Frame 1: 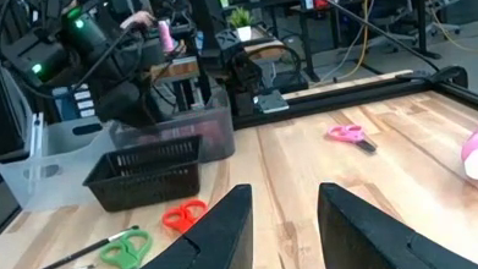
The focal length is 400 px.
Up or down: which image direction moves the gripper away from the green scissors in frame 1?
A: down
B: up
B
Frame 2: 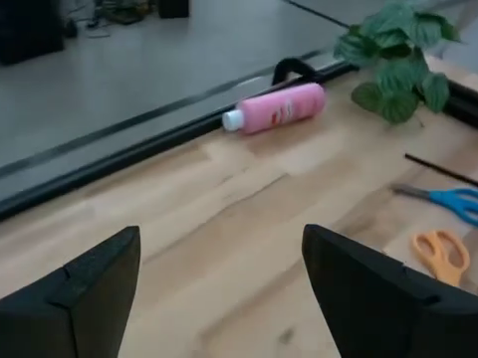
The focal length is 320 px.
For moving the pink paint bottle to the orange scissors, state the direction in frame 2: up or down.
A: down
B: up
A
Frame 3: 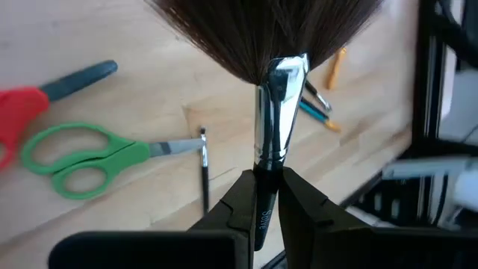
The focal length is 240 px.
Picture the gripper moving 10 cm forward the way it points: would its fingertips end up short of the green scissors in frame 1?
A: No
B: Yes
B
